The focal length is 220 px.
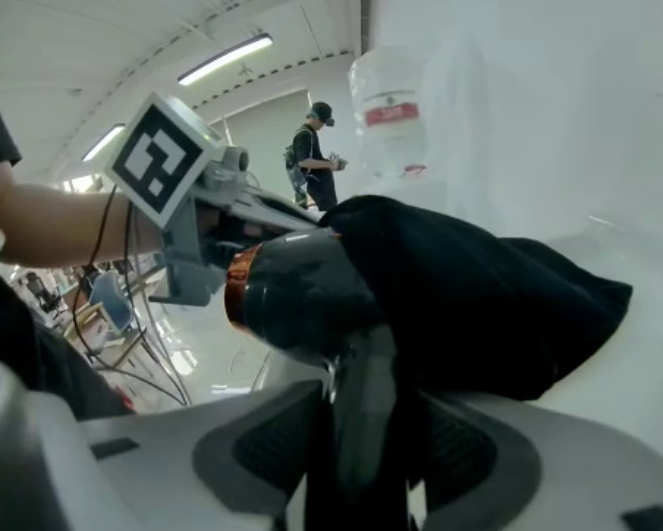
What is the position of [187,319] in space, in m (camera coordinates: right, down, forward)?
(-1.574, 0.563, 2.187)

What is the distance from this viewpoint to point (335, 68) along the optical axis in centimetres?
306.5

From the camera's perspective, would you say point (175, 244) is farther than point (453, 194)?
No

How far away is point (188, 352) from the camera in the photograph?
169.4 cm

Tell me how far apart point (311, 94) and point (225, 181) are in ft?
14.07

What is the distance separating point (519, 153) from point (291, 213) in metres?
0.59

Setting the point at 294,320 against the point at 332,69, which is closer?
the point at 294,320

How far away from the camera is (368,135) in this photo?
2.432ft

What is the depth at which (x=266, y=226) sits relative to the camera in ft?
0.54

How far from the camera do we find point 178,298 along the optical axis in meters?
0.19

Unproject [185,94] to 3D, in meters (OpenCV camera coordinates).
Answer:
(-2.573, -2.886, 2.953)

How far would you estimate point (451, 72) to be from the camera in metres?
0.62

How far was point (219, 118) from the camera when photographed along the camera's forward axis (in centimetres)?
362.6

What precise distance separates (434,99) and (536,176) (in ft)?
1.97

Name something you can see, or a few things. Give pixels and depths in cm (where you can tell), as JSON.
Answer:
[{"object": "hair dryer", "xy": [301, 291], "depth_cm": 9.7}, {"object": "handle", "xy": [361, 365]}]

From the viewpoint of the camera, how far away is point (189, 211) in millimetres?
136

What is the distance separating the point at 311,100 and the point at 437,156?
3602mm

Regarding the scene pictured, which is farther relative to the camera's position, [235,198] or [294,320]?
[235,198]
